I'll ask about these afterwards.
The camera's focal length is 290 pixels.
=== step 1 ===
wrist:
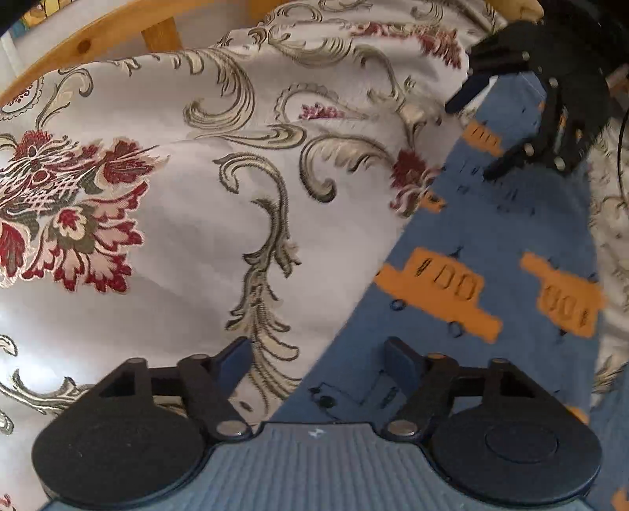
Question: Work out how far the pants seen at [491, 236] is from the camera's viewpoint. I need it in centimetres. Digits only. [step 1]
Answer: 18.7

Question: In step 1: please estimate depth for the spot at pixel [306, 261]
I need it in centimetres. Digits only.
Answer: 17.9

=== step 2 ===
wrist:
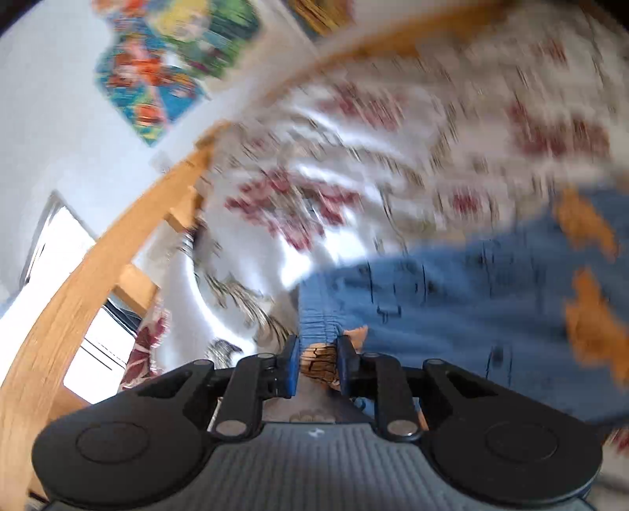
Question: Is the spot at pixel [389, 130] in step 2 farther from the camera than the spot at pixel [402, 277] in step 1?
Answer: Yes.

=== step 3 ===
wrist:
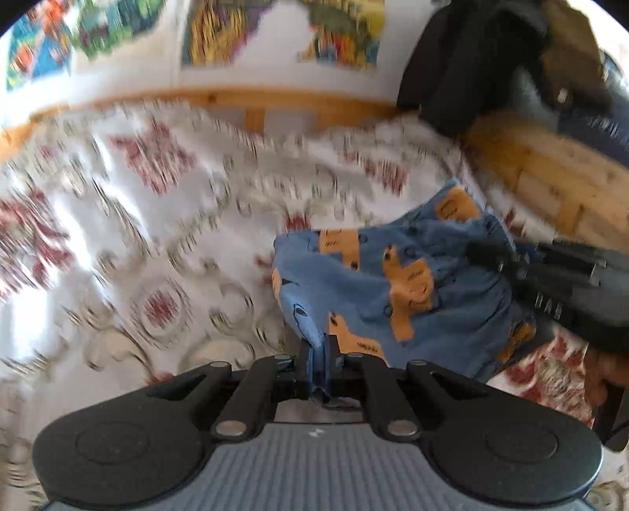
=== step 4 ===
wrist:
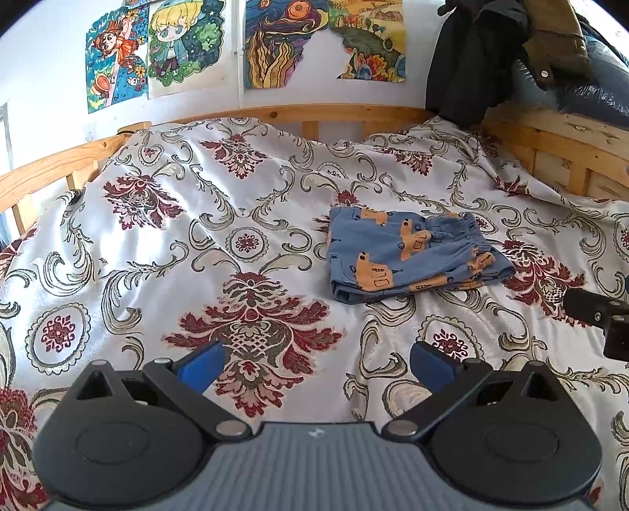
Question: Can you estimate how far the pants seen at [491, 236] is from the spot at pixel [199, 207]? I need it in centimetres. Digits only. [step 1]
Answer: 19.7

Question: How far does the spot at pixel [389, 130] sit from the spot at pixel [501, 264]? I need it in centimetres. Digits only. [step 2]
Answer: 28.7

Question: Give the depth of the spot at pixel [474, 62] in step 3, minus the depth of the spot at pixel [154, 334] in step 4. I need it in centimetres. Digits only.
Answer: 16.1

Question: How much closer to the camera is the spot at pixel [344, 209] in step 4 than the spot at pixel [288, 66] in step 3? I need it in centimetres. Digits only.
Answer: 17.8

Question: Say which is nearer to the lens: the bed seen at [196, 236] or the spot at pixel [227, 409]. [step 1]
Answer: spot at pixel [227, 409]

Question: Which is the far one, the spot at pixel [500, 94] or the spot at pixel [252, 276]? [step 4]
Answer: spot at pixel [500, 94]

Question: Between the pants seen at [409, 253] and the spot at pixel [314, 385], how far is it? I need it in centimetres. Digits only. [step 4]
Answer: 21.0

